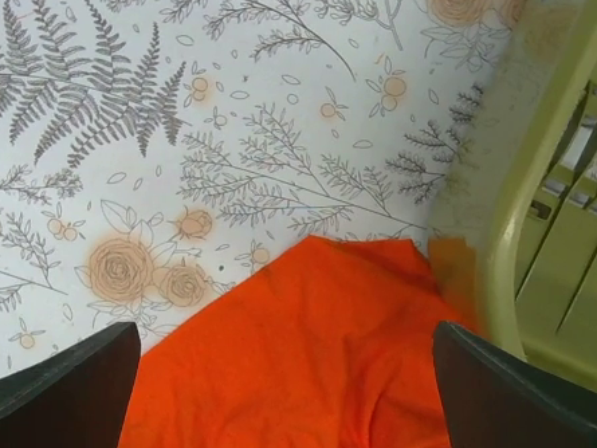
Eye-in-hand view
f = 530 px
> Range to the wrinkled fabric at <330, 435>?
approximately 308 millimeters
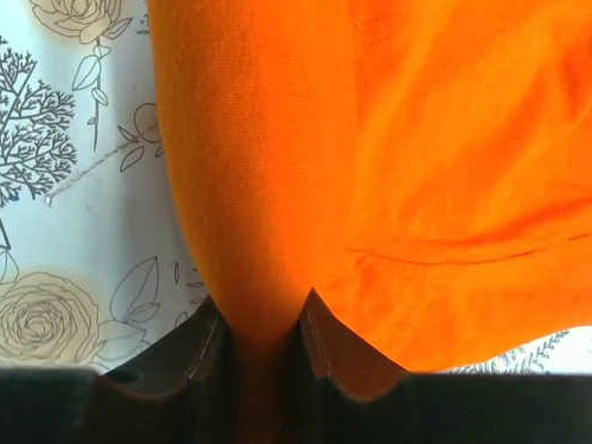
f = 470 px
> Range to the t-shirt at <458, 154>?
approximately 189 millimeters
